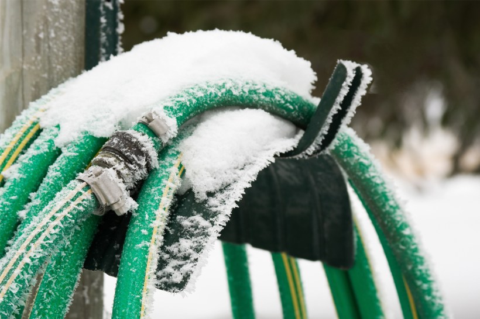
**Question:** how far away is the metal hose coupling from the camera in this shot
Answer in millimeters.
**Answer:** 584 millimeters.

